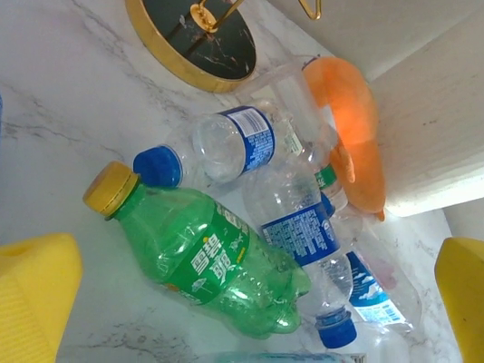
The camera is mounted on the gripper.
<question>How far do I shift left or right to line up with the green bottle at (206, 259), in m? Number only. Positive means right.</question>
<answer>-0.030</answer>
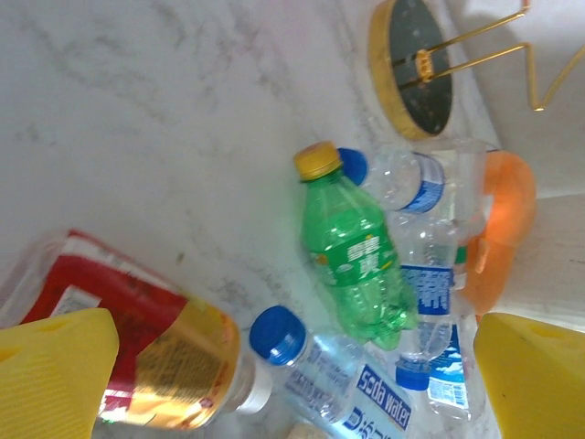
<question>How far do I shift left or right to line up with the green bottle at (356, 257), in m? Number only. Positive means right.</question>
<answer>+0.040</answer>
